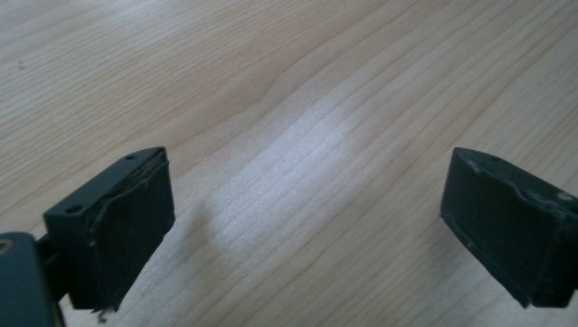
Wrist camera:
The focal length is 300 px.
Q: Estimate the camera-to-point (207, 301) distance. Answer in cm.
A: 9.9
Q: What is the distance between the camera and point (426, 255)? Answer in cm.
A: 10.5
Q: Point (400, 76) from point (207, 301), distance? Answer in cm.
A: 12.4
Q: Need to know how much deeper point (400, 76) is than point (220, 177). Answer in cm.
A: 2.0
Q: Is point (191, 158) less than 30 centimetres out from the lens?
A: yes
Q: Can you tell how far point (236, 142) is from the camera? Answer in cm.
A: 12.3
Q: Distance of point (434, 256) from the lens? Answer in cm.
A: 10.5
